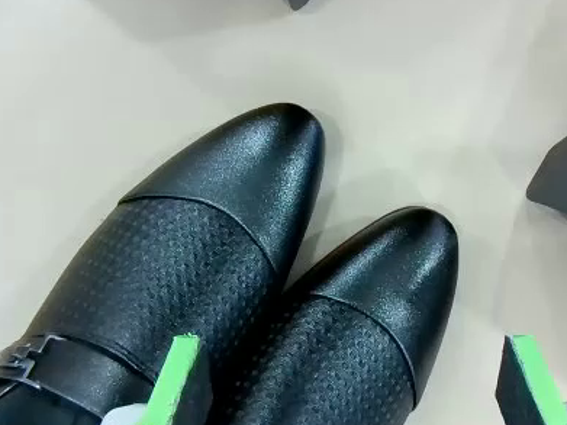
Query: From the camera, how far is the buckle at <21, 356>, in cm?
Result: 17.9 cm
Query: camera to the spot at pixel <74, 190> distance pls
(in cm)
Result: 25.9 cm
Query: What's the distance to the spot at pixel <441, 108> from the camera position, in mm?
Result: 273 mm
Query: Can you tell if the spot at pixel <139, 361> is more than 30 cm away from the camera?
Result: no
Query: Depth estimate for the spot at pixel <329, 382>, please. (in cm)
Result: 19.5 cm
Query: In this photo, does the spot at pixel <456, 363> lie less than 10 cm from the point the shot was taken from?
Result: no
